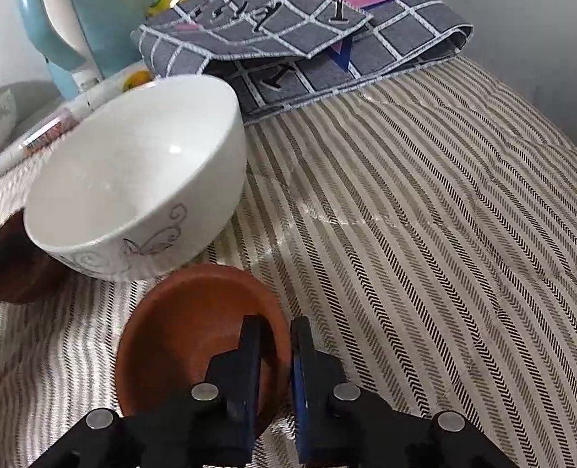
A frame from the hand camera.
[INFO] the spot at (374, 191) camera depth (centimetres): 17.3
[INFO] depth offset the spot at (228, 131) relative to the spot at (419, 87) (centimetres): -9.7
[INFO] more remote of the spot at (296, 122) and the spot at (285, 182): spot at (296, 122)
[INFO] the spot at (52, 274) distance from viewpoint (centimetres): 16.8
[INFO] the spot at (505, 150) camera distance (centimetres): 17.3
